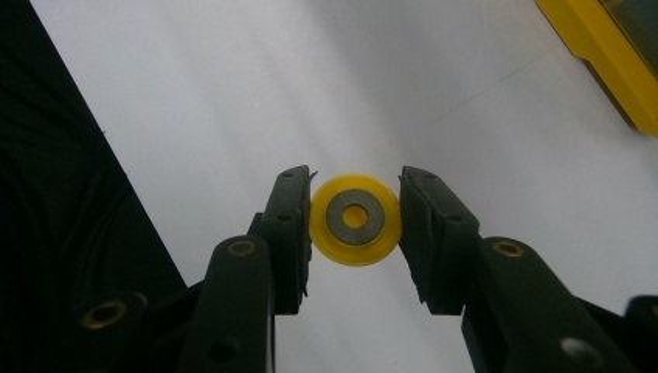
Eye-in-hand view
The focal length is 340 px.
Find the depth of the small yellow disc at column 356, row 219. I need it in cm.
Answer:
The camera is 9.8 cm from the small yellow disc at column 356, row 219.
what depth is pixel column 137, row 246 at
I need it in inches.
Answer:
12.3 in, roughly.
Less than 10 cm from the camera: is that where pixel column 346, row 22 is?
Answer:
no
